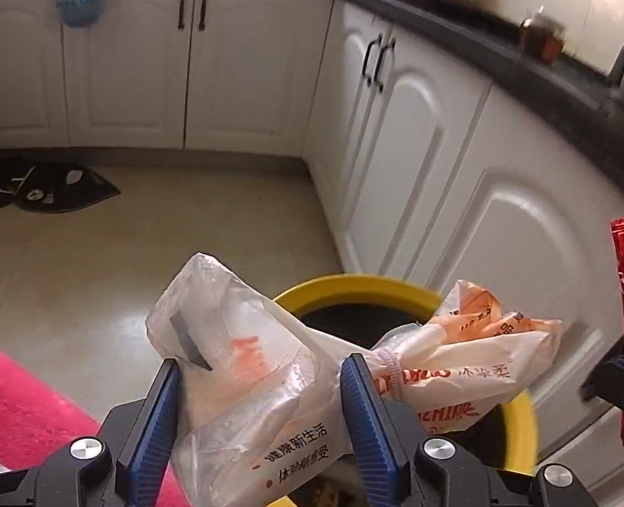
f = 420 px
what is distance of the yellow-rimmed trash bin at 525,423 to the camera
A. 4.1 cm
B. 30.9 cm
C. 15.7 cm
D. 8.0 cm
B
Along the viewing direction, how far away is the crumpled white plastic bag at 258,403?
A. 20.6 cm
B. 5.1 cm
C. 10.3 cm
C
which is deeper pixel 222,444 or pixel 61,263
A. pixel 61,263
B. pixel 222,444
A
How far is pixel 358,153 from where the picture was taken?
A. 98.4 cm
B. 13.6 cm
C. 26.3 cm
D. 50.9 cm
A
Would you say pixel 319,42 lies more than 210 cm from where the camera is?
A. No
B. Yes
A
